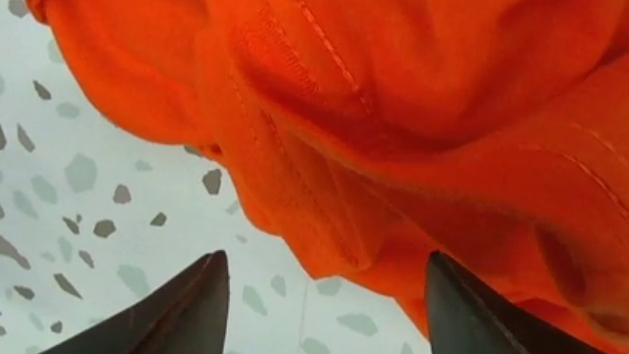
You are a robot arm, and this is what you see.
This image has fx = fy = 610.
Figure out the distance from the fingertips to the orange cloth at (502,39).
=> 6.6 cm
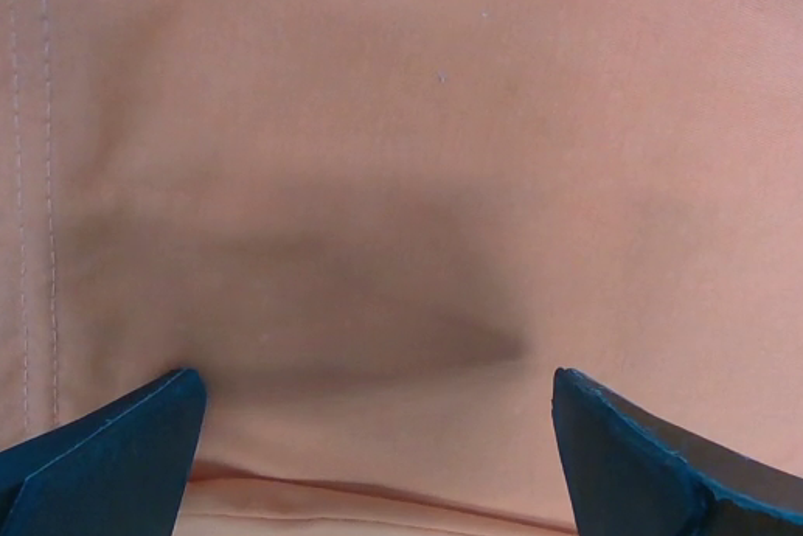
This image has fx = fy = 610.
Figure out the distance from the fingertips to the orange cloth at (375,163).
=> 5.2 cm
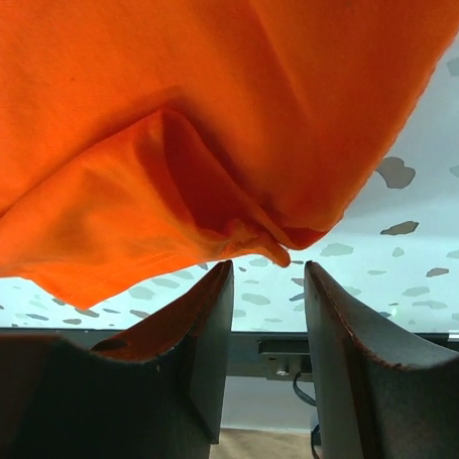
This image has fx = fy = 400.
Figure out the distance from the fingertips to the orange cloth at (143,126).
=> 6.8 cm
